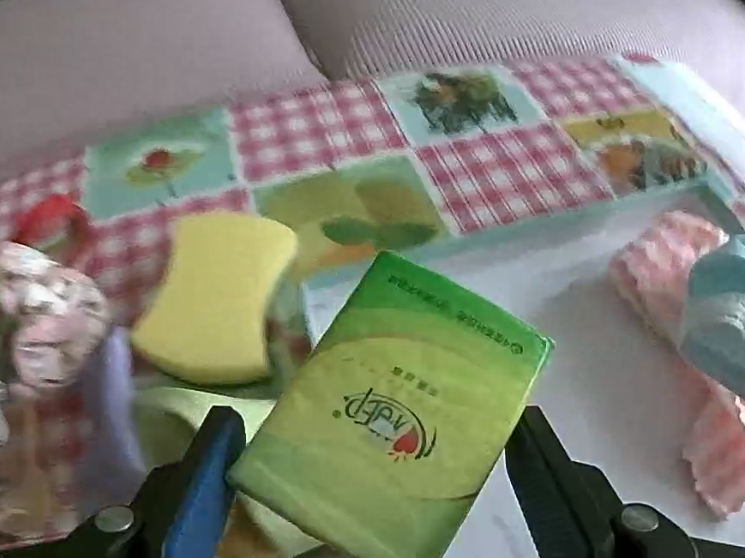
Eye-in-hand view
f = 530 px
### After rotating the photo 90 degrees counterclockwise, is the yellow sponge lower or higher than the green tissue pack?
lower

### With one ping from a sonar on the camera, would it pick up the echo off the yellow sponge before the one off the green tissue pack?
no

### If the yellow sponge is struck on the side facing toward the green tissue pack, which way does it get knocked from the camera's view, right or left?
left

### Is it correct to say that the green tissue pack sits nearer to the camera than the yellow sponge?
yes

